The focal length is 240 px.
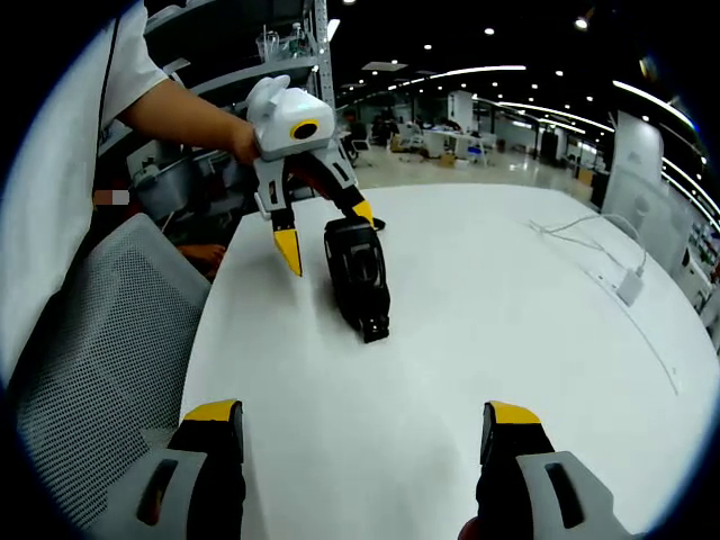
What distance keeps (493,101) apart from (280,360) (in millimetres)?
5920

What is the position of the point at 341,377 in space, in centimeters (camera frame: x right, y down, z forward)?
(-1.7, 7.3, 17.9)

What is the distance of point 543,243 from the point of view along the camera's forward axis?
1.083 ft

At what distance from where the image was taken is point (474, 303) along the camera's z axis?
0.23m

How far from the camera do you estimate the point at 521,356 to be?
0.589ft

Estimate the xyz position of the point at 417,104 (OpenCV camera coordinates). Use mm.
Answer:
(1215, -4040, 4074)

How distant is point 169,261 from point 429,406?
35.6 cm

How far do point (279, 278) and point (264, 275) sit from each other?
0.03 metres

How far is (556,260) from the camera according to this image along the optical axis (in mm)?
291

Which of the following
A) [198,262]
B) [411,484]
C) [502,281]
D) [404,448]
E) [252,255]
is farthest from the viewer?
[198,262]

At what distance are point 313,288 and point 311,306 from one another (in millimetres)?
28

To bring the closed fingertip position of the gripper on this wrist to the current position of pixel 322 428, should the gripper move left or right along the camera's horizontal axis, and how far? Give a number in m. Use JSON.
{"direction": "left", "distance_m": 0.033}

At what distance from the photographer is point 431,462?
0.12 metres

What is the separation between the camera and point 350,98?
406.9cm

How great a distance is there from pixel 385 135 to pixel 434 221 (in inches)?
199.53

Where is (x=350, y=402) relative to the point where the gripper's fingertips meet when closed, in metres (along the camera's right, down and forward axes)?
(-0.014, 0.025, 0.037)

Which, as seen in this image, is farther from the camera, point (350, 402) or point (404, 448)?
point (350, 402)

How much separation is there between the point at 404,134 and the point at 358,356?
16.282ft

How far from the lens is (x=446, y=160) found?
3.53 metres

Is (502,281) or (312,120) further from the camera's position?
(502,281)

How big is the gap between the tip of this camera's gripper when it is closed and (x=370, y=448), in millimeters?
50

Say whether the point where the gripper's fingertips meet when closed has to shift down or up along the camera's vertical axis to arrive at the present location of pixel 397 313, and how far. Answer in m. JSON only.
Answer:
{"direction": "up", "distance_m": 0.035}

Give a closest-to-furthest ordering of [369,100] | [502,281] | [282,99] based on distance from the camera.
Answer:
1. [282,99]
2. [502,281]
3. [369,100]

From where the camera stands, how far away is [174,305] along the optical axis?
0.797 ft

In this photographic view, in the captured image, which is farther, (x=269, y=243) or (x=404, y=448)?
(x=269, y=243)

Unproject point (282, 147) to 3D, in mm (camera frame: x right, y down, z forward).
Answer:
(-77, -131, 191)

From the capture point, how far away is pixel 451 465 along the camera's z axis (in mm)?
119
